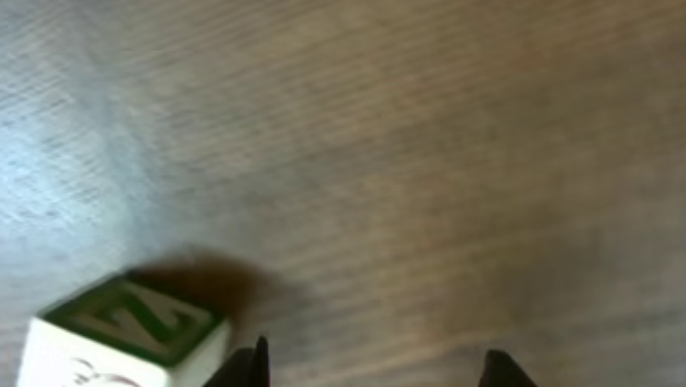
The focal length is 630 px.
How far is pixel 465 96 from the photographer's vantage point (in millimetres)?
129

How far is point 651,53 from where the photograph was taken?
4.73 inches

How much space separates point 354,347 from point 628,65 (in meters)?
0.084

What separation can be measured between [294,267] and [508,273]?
47mm

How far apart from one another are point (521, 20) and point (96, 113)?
3.78 inches

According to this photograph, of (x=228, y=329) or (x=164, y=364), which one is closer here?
(x=164, y=364)

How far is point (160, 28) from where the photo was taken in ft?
0.454

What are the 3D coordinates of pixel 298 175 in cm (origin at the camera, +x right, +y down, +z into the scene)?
(-0.9, -0.4, 13.9)

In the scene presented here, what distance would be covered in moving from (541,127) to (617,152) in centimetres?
1.6

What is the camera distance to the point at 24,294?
0.157 m

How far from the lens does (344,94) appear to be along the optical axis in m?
0.133

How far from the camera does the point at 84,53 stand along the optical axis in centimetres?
14.3

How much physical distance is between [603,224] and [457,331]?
1.51 inches

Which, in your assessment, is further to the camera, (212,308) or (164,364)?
(212,308)

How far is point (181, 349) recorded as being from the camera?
12.7 cm

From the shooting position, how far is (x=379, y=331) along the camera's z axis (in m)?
0.142

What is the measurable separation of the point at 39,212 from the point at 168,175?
3.4 cm

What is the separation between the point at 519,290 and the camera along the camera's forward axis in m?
0.134

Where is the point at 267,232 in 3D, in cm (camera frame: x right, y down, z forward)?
(-1.7, 0.8, 14.2)

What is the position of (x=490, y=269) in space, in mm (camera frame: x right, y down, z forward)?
(32, 16, 134)
